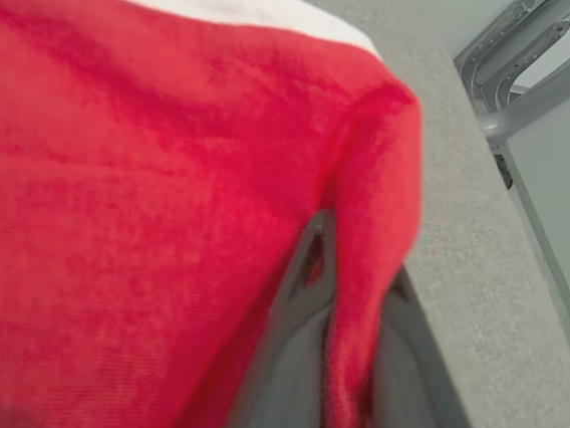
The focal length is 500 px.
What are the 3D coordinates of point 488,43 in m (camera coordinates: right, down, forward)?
(0.319, -0.271, 0.732)

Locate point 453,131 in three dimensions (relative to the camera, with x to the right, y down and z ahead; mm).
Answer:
(84, -42, 237)

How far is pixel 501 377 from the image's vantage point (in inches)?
6.69

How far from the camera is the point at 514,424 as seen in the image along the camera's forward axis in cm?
16.2

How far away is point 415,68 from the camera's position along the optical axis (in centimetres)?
24.9

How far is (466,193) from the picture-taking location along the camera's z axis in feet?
0.706

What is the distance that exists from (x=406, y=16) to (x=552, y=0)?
1.760 ft

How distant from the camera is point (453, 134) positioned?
0.235m

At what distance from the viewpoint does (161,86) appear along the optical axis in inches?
5.94

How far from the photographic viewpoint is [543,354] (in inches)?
7.50

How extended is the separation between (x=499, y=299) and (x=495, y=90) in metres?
0.675

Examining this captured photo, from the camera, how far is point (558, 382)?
188 mm

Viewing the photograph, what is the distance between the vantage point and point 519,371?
0.579 ft

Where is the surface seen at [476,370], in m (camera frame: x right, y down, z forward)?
(0.066, 0.054, 0.165)
